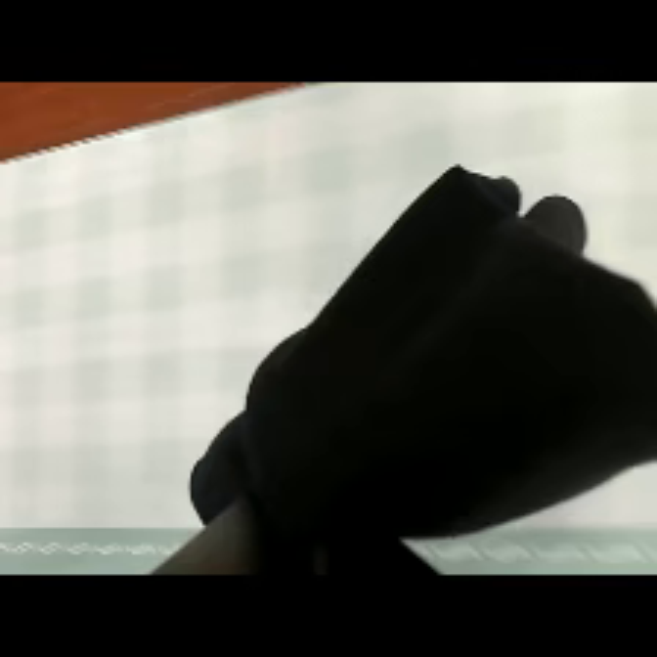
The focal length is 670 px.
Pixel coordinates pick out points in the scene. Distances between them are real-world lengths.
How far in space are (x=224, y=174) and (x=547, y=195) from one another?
0.908 feet

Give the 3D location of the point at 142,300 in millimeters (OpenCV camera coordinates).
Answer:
(-135, -61, 633)

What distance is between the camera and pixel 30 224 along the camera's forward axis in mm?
696

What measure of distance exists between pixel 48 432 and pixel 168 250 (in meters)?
0.218

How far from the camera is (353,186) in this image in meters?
0.557

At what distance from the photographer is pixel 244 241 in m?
0.595

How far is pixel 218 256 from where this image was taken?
60.4 cm

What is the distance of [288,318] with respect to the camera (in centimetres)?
56.9

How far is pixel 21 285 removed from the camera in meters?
0.694

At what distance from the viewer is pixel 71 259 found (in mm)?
671

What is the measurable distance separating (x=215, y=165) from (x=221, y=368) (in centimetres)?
18.6

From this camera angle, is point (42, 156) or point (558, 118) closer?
point (558, 118)

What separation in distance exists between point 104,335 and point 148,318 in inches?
2.06

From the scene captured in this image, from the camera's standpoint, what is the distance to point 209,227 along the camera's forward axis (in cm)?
61.1

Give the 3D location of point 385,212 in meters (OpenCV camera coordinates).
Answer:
(0.081, -0.123, 0.544)

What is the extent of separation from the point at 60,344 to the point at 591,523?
497 millimetres

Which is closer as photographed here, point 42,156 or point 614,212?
point 614,212

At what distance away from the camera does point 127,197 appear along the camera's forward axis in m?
0.650

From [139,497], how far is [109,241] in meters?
0.247

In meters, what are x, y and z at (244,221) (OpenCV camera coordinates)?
(-0.036, -0.127, 0.596)
